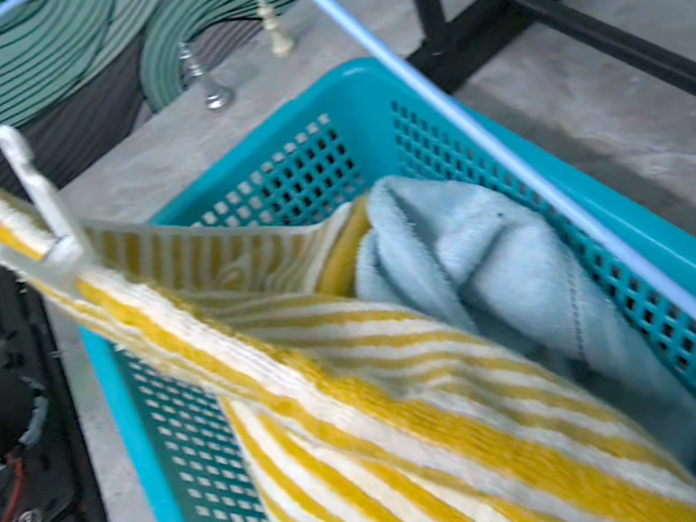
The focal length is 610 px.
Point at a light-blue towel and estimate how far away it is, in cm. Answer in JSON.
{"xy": [461, 257], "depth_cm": 31.5}
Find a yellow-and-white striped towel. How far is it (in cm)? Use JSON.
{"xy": [431, 456], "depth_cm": 16.5}
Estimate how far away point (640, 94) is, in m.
0.46
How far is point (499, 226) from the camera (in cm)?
31.3
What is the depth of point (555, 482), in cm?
15.3
